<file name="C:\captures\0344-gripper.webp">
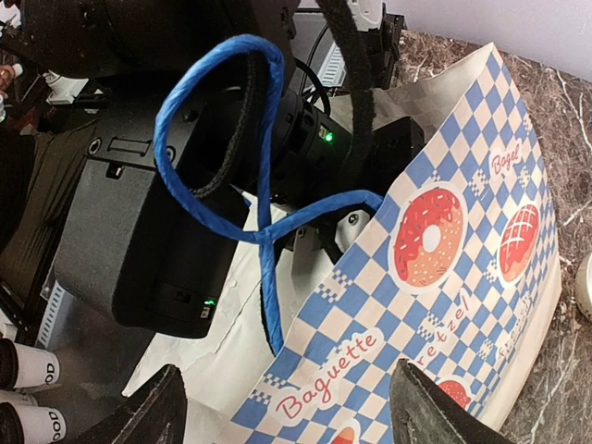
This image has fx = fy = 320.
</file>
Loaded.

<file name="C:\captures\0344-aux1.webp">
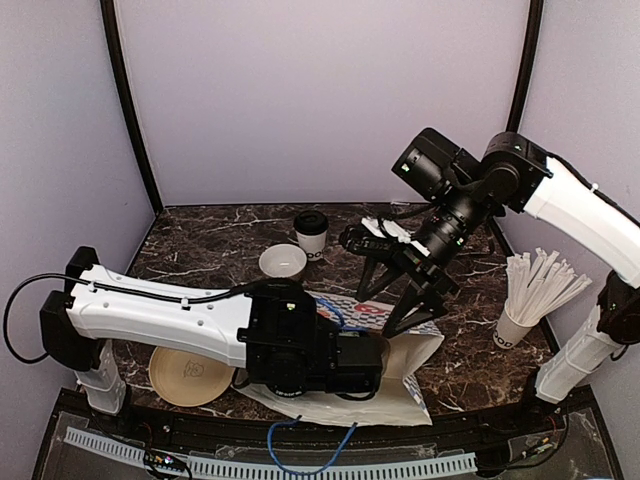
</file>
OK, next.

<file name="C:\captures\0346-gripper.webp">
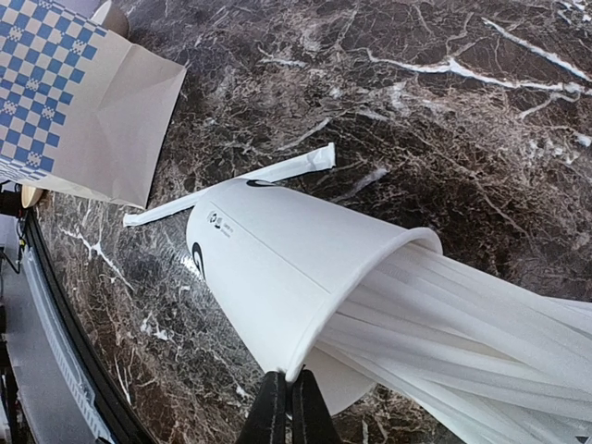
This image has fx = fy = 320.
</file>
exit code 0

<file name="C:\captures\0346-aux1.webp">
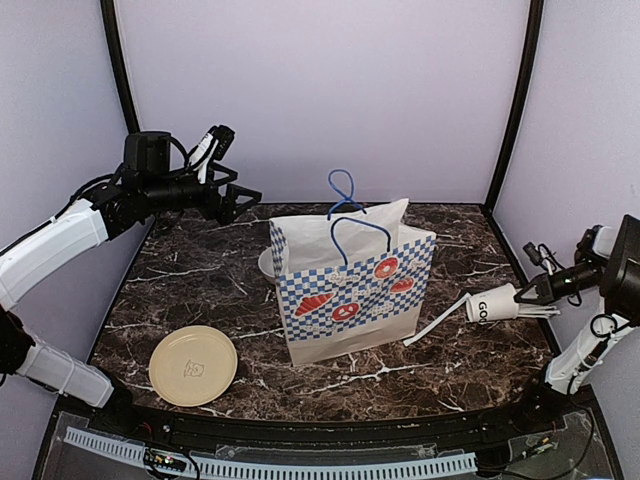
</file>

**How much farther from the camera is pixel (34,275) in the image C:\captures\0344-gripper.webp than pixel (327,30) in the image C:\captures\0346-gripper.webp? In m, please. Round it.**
0.32 m

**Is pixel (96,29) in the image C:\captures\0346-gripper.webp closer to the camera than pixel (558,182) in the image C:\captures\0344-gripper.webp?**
Yep

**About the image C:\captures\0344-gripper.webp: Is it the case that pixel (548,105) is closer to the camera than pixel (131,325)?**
Nope

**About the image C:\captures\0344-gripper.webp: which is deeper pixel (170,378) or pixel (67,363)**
Pixel (67,363)

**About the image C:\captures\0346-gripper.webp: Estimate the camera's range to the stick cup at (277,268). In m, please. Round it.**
0.10 m

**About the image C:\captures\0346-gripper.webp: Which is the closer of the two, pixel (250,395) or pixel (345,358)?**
Pixel (345,358)

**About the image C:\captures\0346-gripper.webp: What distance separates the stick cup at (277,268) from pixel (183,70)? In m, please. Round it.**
0.28 m

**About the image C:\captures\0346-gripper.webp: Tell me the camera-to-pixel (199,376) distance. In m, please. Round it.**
0.22 m

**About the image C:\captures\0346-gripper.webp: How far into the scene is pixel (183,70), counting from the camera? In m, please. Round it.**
0.30 m

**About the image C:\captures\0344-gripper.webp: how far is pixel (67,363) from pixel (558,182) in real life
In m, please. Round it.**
0.88 m

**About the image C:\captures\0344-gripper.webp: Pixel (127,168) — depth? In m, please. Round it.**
0.09 m

